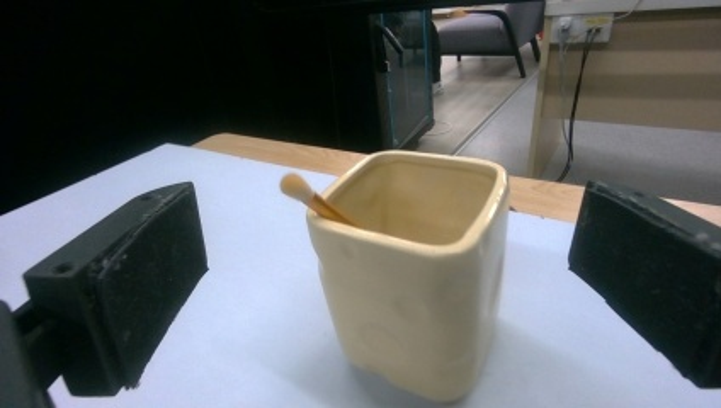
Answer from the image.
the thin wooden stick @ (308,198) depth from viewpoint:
16.6 cm
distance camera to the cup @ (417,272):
15.1 cm
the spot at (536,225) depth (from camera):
31.5 cm
